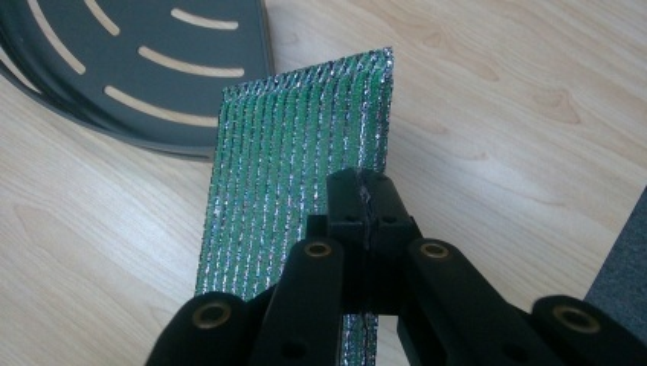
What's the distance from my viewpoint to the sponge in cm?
14.2
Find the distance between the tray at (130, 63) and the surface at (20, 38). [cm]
9.0
